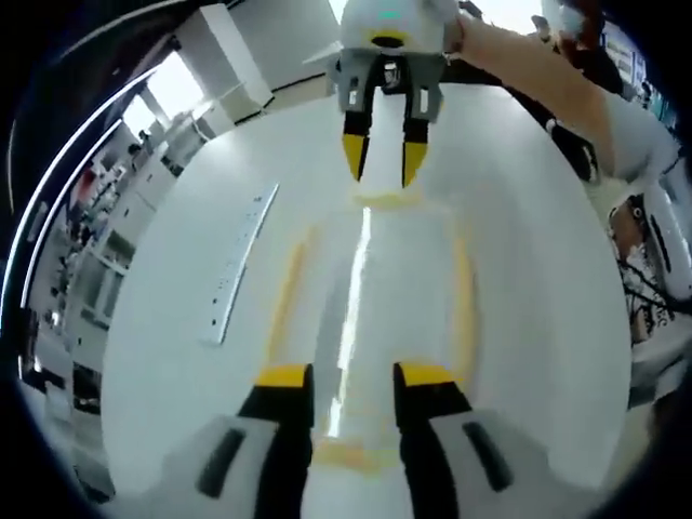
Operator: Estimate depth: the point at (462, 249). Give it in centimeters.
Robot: 23.8 centimeters
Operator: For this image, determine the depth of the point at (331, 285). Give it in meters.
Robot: 0.261 meters
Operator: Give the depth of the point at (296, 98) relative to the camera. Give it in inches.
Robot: 118.7 inches
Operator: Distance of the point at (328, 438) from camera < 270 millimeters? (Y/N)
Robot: Y
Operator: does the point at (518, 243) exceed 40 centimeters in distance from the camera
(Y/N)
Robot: N
